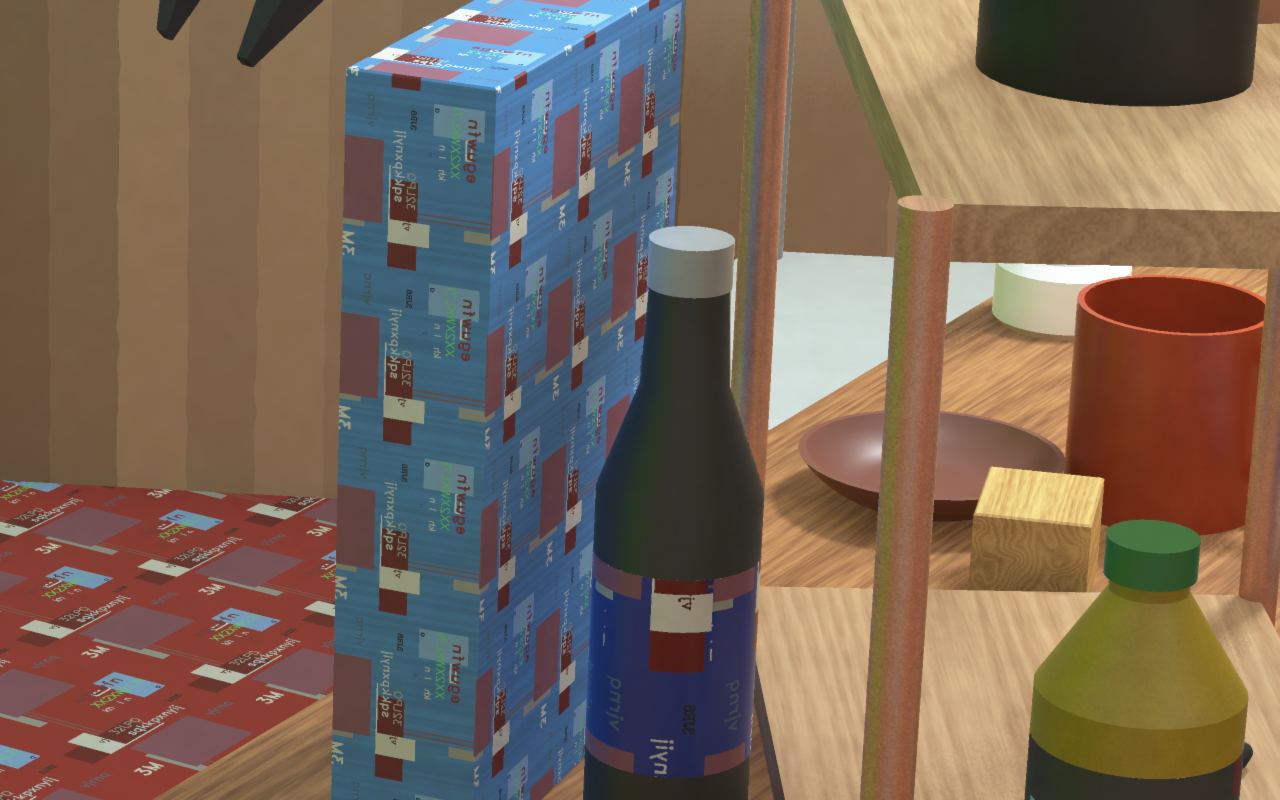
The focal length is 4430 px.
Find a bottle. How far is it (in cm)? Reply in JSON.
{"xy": [676, 552], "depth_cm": 154.6}
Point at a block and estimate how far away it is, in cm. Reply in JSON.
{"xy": [1036, 532], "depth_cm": 183.2}
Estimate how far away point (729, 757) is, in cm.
158.1
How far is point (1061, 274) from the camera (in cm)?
218.7
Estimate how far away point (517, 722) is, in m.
1.609
